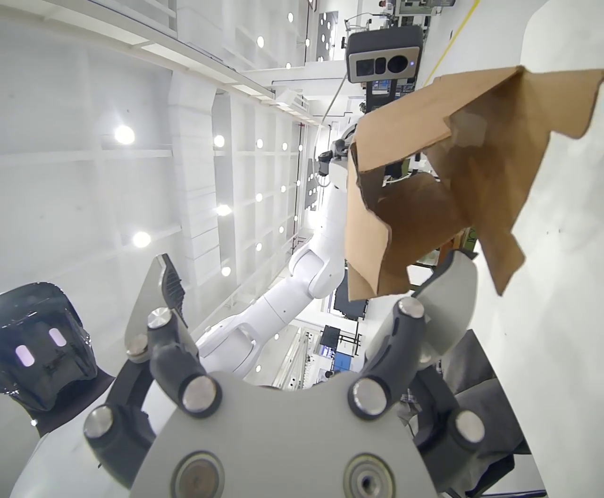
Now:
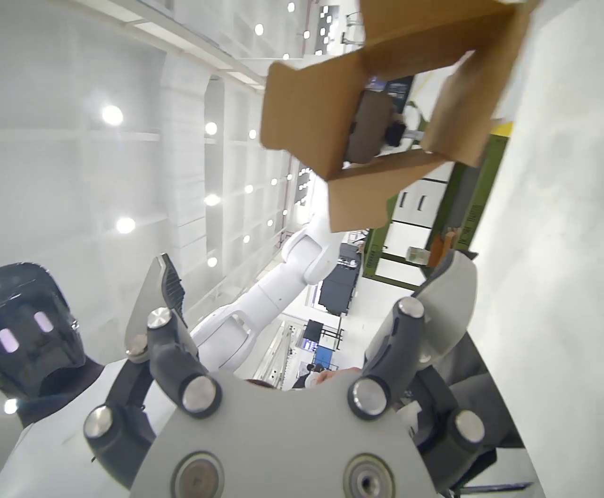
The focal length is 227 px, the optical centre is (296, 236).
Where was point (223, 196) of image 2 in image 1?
[234, 206]
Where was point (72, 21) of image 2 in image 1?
[81, 47]
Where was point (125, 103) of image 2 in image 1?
[136, 123]
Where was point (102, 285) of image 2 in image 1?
[121, 297]
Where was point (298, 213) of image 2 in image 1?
[309, 219]
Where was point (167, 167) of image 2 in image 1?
[179, 181]
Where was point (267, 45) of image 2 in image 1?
[270, 56]
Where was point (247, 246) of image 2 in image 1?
[260, 254]
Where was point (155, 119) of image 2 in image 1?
[165, 136]
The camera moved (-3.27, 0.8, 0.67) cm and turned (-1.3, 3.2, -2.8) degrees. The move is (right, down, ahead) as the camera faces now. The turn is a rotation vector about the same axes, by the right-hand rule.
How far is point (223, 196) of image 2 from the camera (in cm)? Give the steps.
In image 1: (234, 206)
Lens distortion: small
Without the rotation = (234, 206) rotated by (1.3, -3.2, 2.8) degrees = (222, 197)
Shift in x = 222 - 223 = -1 px, too small to triangulate
Depth by eye ≈ 487.2 cm
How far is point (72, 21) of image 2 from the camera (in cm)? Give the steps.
In image 1: (81, 47)
Lens distortion: too large to triangulate
Depth by eye ≈ 237.9 cm
